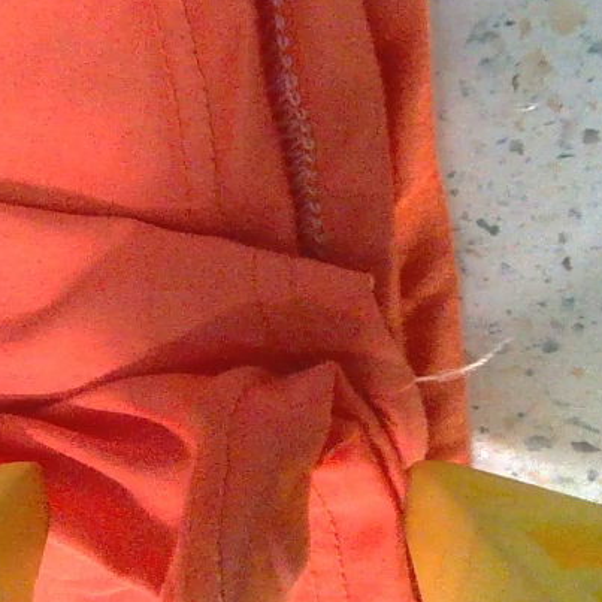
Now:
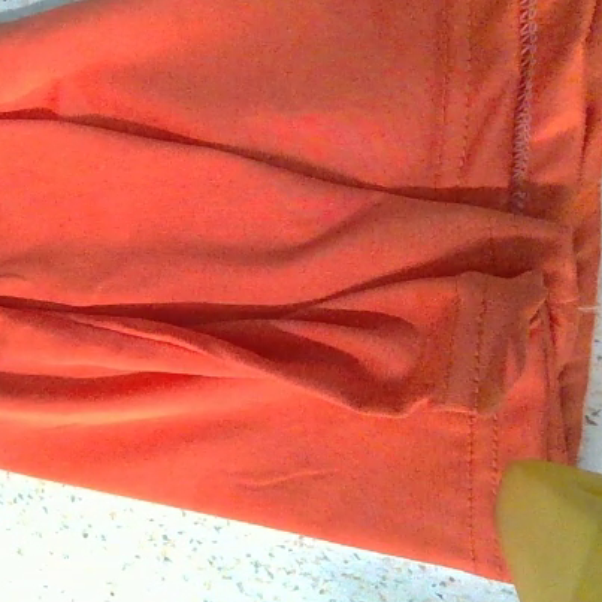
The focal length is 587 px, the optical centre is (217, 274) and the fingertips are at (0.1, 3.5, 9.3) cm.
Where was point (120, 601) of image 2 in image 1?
out of view
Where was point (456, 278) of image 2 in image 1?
[212, 381]
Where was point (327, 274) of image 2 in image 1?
[74, 353]
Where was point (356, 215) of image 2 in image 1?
[91, 266]
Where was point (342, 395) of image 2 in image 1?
[101, 548]
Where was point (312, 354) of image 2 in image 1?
[65, 477]
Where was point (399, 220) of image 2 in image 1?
[145, 270]
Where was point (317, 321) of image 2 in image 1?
[67, 427]
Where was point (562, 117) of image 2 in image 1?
[341, 73]
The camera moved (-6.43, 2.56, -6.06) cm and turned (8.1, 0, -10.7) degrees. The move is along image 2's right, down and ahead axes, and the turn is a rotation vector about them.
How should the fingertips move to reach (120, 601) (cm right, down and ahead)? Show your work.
Match in image 1: out of view, so can't triangulate
Estimated depth ~ 24.8 cm
Right of the camera = (x - centre x) * depth / focal length = (120 - 217) * 24.8 / 587 = -4.1 cm
Down from the camera = (y - centre y) * depth / focal length = (601 - 274) * 24.8 / 587 = 13.8 cm
Offset = (right, down, depth) - fingertips = (-4.1, 13.8, 24.8) - (0.1, 3.5, 9.3) = (-4.2, 10.3, 15.5) cm
Would the fingertips close on that exact spot? no
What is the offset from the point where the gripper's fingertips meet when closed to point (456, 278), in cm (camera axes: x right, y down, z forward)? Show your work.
Match in image 1: (212, 381)
Lens distortion: small
Without the rotation = (212, 381) rotated by (-8.1, 0, 10.7) degrees = (183, 466)
Parallax in x = 183 - 456 = -273 px
Pixels from centre = 183 - 217 = -34 px
Depth = (focal length * move right - pixels from centre * move ahead) / parallax = (587 * (-6.43) - (-34) * (-6.06)) / (-273) = (-3774.41 - 206.04) / (-273) = -3980.45 / (-273) = 14.6 cm
Right of the camera = (x - centre x) * depth / focal length = (456 - 217) * 14.6 / 587 = 5.9 cm
Down from the camera = (y - centre y) * depth / focal length = (278 - 274) * 14.6 / 587 = 0.1 cm
Offset = (right, down, depth) - fingertips = (5.9, 0.1, 14.6) - (0.1, 3.5, 9.3) = (5.8, -3.4, 5.3) cm
Would the fingertips close on that exact spot? no
